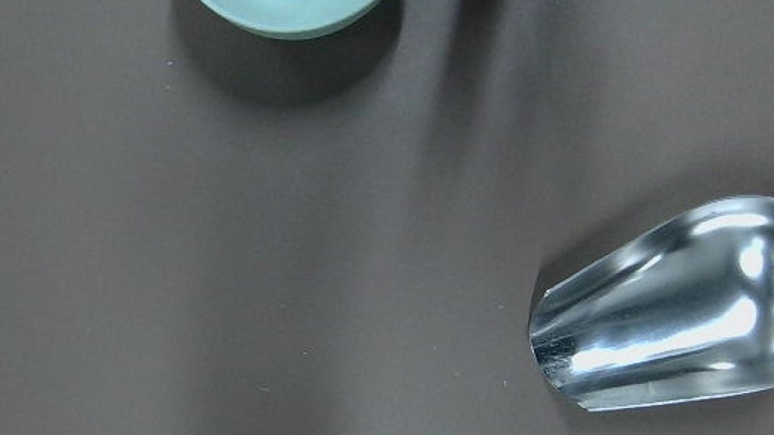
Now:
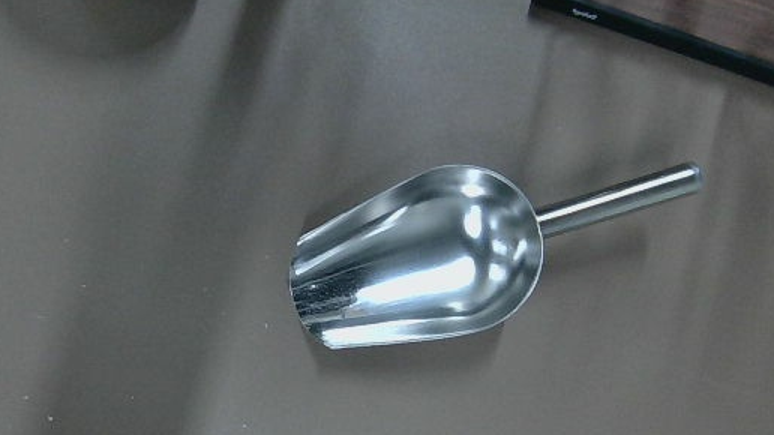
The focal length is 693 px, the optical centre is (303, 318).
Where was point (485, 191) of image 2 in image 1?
[767, 220]
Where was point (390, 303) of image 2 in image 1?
[651, 358]
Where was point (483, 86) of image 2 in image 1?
[745, 89]
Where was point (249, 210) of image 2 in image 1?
[477, 259]
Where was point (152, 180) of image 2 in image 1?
[367, 235]
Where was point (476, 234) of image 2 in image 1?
[755, 272]
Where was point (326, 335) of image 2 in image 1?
[578, 397]
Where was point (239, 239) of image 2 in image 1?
[467, 292]
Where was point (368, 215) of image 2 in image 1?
[624, 261]
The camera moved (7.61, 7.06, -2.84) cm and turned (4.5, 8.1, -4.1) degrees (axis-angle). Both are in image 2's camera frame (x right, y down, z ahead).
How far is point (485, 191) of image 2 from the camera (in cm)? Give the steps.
In image 1: (767, 220)
Lens distortion: small
Without the rotation = (767, 220) rotated by (-4.5, -8.1, 4.1) degrees = (638, 308)
Shift in x = 638 - 485 = 153 px
Pixels from centre = 638 - 303 = 335 px
Depth = (focal length * move right - pixels from centre * move ahead) / shift = (693 * 7.61 - 335 * (-2.84)) / 153 = (5273.73 - (-951.4)) / 153 = 6225.13 / 153 = 40.7 cm
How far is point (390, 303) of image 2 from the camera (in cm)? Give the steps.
In image 1: (651, 358)
Lens distortion: small
Without the rotation = (651, 358) rotated by (-4.5, -8.1, 4.1) degrees = (533, 429)
Shift in x = 533 - 390 = 143 px
Pixels from centre = 533 - 303 = 230 px
Depth = (focal length * move right - pixels from centre * move ahead) / shift = (693 * 7.61 - 230 * (-2.84)) / 143 = (5273.73 - (-653.2)) / 143 = 5926.93 / 143 = 41.4 cm
